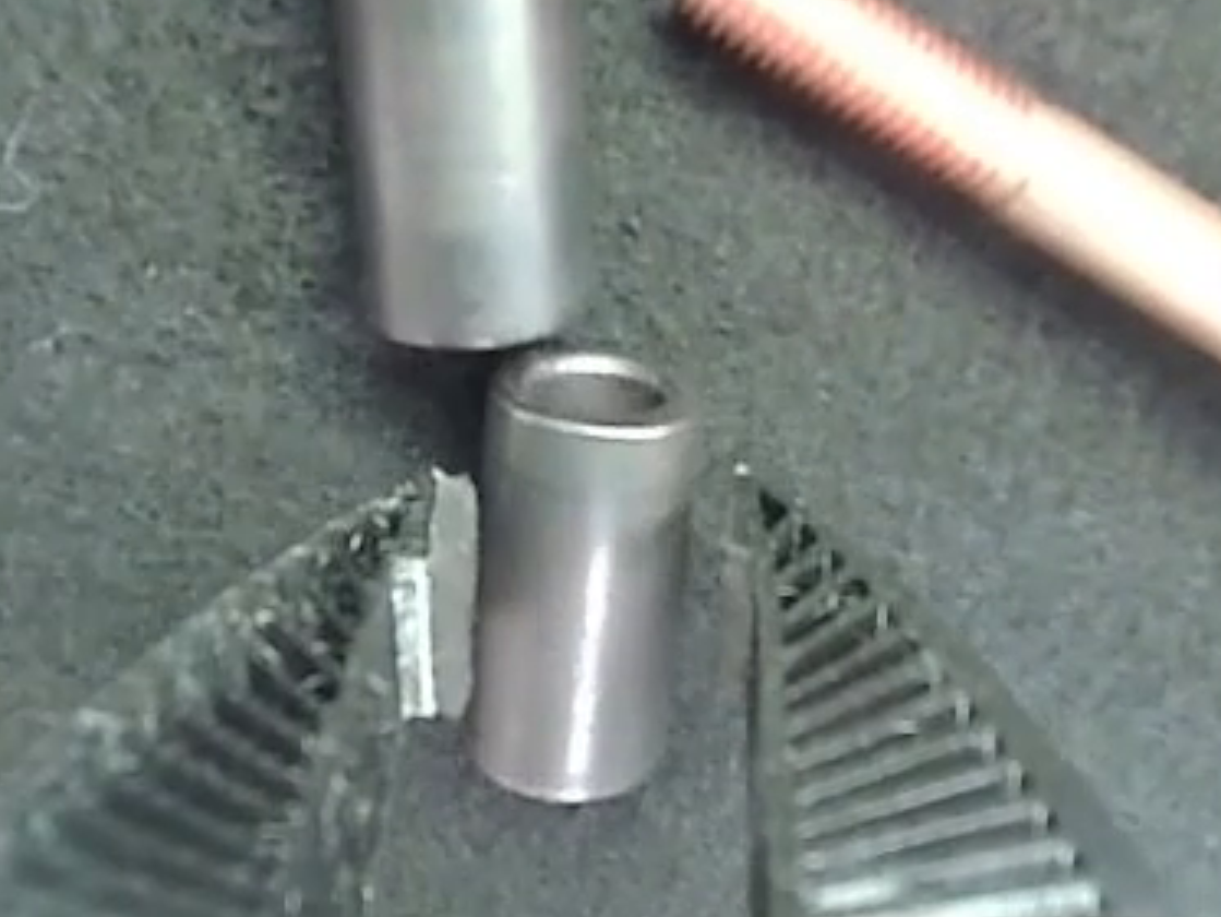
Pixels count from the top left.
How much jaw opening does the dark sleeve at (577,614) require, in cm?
1.6 cm
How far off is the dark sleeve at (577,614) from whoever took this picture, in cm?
11.8 cm
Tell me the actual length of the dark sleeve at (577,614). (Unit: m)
0.038 m
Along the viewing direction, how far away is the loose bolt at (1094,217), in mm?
119 mm
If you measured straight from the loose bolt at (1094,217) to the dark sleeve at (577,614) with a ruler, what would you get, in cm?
5.2 cm
